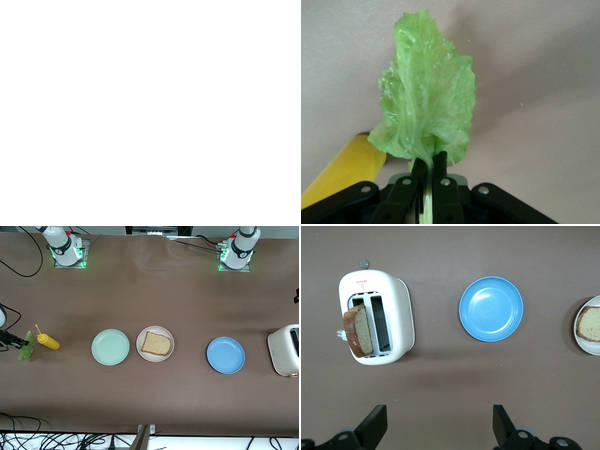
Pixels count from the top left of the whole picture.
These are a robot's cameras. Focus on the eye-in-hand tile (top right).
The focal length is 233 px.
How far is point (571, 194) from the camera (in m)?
0.257
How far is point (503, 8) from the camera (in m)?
0.195
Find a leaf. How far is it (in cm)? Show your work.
Position in the image: (426, 110)
Edges: (415, 158), (437, 28)
Apparent size = √((437 - 415)² + (158 - 28)²) = 132 px
True size ≈ 8.3 cm
Depth = focal length · true size / apparent size = 233 · 8.3 / 132 = 14.7 cm
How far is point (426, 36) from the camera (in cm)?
14.4
